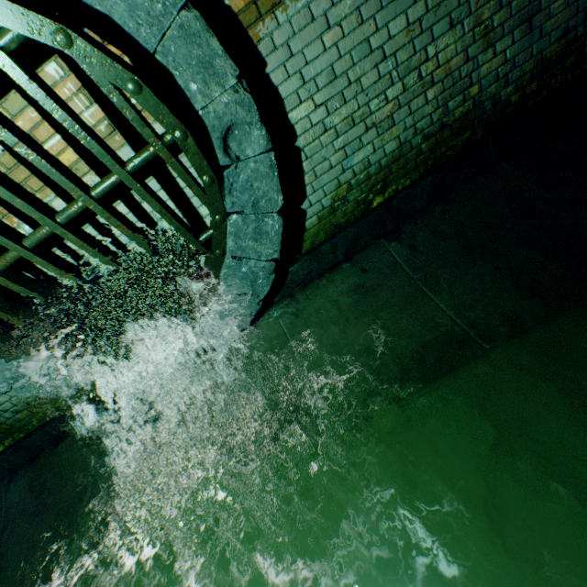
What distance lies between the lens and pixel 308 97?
2.26 meters

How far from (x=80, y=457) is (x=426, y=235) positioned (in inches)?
167

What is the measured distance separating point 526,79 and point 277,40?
86.4 inches

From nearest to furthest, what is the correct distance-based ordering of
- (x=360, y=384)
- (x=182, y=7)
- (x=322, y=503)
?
(x=182, y=7), (x=322, y=503), (x=360, y=384)

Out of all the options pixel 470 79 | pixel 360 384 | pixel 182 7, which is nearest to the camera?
pixel 182 7

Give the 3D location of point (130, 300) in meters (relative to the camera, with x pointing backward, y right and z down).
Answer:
(-2.72, -1.51, 0.06)

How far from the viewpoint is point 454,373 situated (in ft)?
6.70

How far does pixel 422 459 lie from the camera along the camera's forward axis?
6.03ft

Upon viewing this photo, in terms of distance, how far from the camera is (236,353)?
2949 millimetres

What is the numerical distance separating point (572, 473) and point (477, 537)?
575mm

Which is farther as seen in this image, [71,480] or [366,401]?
[71,480]

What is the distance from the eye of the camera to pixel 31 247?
2.05 m

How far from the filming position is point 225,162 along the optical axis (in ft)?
6.90

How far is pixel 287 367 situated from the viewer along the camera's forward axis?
2689 millimetres

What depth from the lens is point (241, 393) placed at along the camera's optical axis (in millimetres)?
2754

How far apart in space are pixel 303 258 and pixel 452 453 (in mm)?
1930

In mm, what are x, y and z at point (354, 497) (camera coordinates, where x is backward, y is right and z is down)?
(-1889, 392, 1313)

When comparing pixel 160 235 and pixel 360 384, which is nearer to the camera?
pixel 360 384

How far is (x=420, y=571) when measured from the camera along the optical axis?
1.51 m

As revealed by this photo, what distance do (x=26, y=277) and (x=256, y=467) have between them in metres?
2.29

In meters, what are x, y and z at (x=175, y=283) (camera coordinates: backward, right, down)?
(-2.82, -1.13, -0.09)

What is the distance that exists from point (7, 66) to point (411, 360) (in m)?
2.88

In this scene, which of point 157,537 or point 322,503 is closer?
point 322,503
